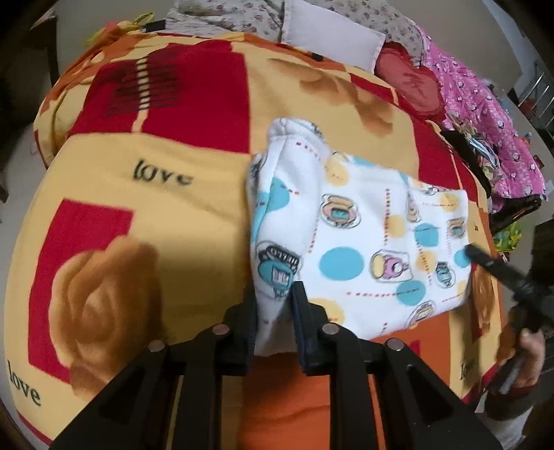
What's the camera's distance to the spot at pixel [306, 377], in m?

0.124 m

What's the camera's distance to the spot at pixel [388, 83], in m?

0.600 m

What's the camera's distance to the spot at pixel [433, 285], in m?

0.150 m

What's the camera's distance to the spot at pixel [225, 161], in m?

0.182 m

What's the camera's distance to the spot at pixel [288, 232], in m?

0.111 m

